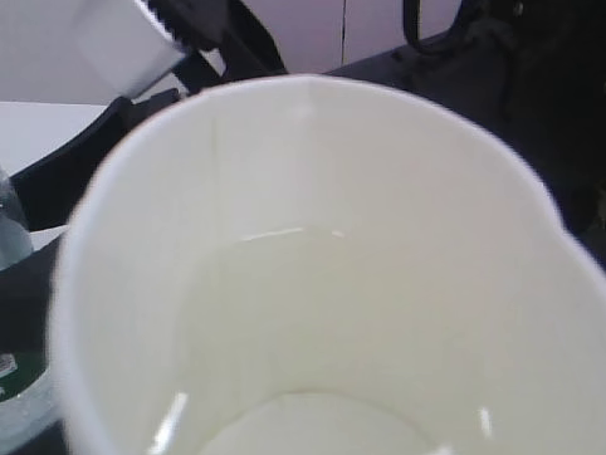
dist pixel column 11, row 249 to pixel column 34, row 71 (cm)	72.9
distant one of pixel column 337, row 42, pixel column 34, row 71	pixel column 337, row 42
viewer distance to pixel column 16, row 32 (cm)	82.0
